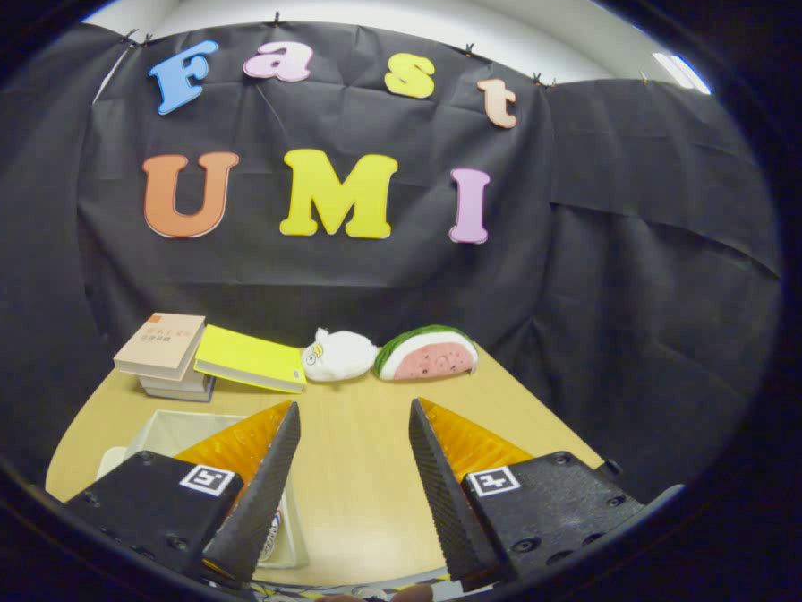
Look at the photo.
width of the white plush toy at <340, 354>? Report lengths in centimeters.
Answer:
About 17.7 centimeters
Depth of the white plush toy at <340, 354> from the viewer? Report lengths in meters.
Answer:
About 0.660 meters
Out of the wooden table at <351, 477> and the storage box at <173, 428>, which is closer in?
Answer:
The storage box
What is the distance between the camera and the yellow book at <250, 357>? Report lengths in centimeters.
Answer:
About 60.5 centimeters
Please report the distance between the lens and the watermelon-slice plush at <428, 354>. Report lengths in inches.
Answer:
About 26.7 inches
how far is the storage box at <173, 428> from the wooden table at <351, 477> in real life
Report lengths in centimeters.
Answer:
About 30.2 centimeters
